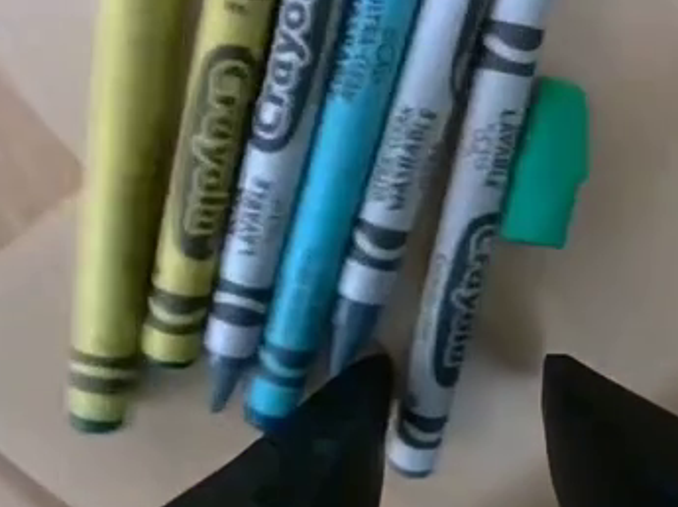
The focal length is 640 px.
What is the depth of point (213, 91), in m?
0.09
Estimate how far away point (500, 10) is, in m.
0.09
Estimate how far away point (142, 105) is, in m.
0.09
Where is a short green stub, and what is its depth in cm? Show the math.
Position in the image: (547, 160)
Edges: (534, 244), (569, 83)
Apparent size = √((569 − 534)² + (244 − 83)²) = 165 px
True size ≈ 2.5 cm
Distance = focal length × true size ÷ apparent size = 640 × 2.5 ÷ 165 = 9.7 cm
